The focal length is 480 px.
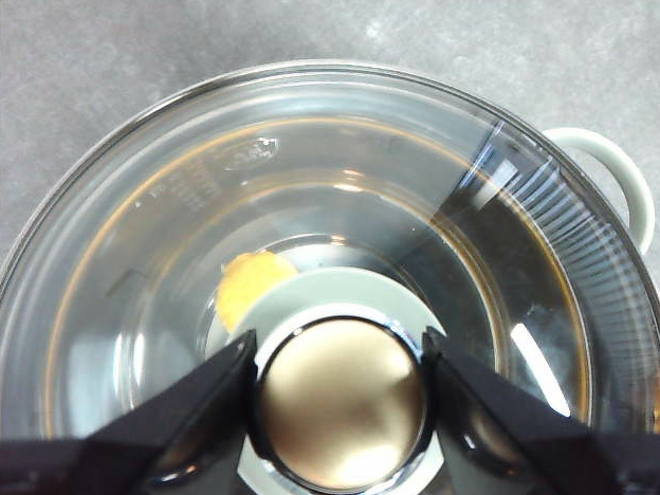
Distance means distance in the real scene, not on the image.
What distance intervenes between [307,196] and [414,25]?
0.20 m

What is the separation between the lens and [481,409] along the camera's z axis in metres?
0.09

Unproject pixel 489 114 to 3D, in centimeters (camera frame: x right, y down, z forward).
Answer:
(5.8, -4.9, 17.5)

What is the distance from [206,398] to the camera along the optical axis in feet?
0.30

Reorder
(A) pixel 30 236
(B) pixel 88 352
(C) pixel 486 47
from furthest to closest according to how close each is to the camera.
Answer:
1. (C) pixel 486 47
2. (B) pixel 88 352
3. (A) pixel 30 236

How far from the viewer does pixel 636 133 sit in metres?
0.34

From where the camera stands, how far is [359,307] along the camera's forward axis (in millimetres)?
108

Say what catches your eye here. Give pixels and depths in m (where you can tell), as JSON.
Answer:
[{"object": "glass", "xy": [417, 205]}, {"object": "yellow corn", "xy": [250, 287], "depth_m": 0.184}, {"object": "knob", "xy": [342, 400], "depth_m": 0.104}]

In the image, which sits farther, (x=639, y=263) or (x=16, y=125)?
(x=16, y=125)

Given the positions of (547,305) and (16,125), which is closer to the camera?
(547,305)

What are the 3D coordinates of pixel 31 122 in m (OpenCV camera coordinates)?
(-0.196, -0.083, 0.322)

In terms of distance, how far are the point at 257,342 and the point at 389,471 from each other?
0.145 feet

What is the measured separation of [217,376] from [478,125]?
0.431 ft

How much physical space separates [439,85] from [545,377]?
4.73 inches

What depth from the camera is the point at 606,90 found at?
13.34 inches

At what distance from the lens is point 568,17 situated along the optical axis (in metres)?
0.35

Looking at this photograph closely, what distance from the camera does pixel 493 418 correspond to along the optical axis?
83 mm

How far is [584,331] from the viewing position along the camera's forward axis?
0.593 feet
